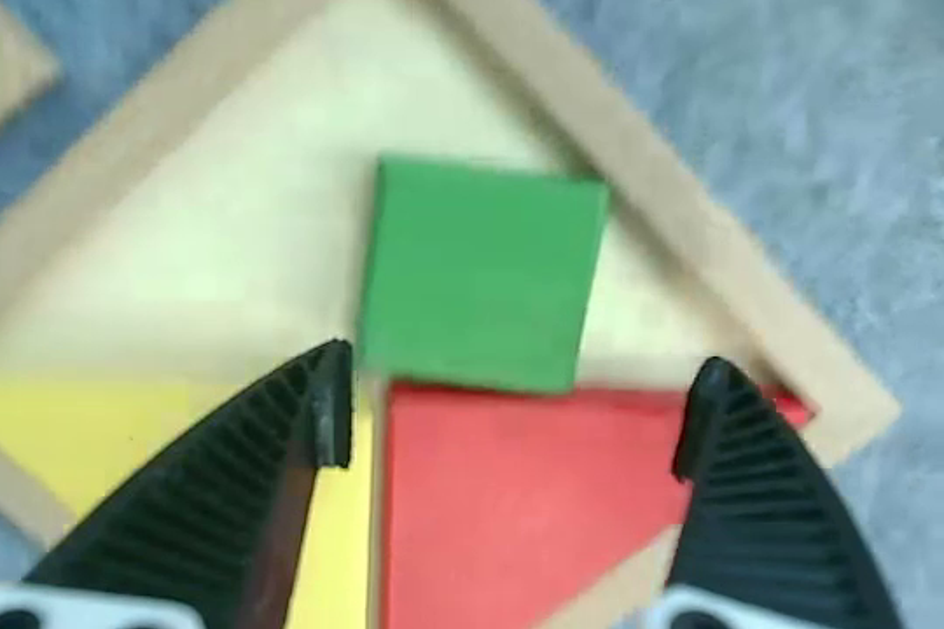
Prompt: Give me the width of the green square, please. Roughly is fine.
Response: approximately 35 millimeters

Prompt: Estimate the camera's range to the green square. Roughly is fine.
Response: approximately 122 millimeters

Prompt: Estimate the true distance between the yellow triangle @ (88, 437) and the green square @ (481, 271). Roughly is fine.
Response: approximately 68 millimeters

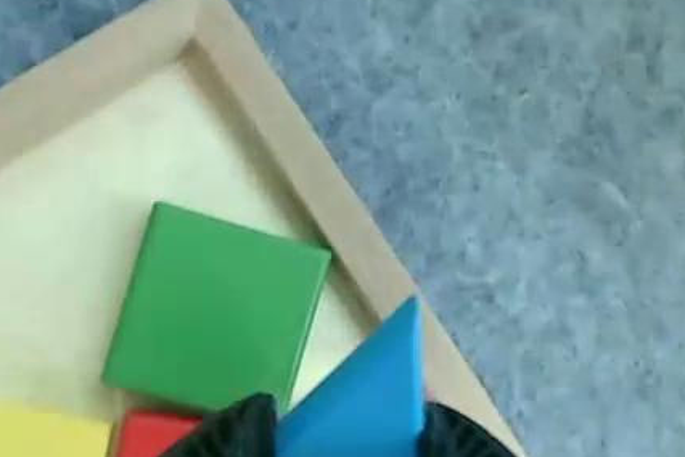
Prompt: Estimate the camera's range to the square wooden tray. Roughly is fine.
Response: approximately 142 millimeters

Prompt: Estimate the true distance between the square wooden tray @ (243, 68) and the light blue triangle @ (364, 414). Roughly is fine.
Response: approximately 73 millimeters

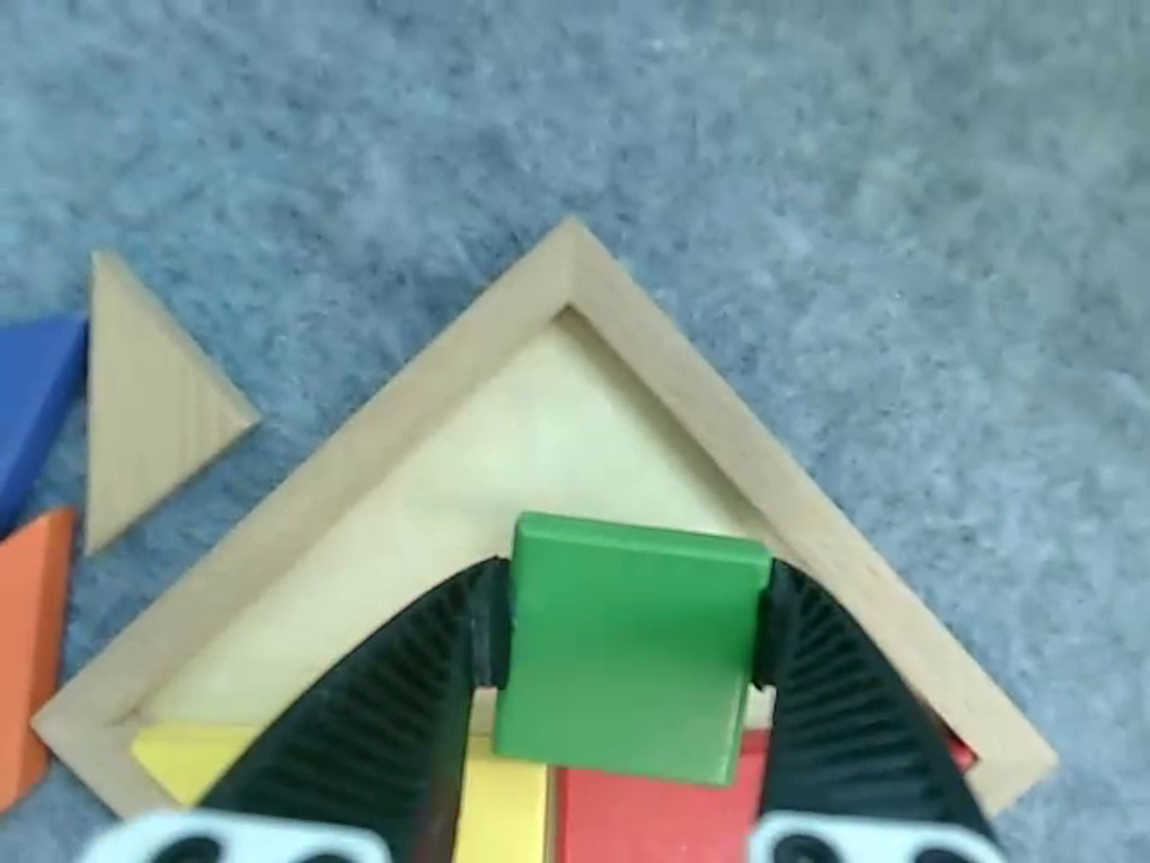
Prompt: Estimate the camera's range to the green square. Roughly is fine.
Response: approximately 117 millimeters

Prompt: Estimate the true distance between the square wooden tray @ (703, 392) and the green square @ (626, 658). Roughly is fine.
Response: approximately 43 millimeters

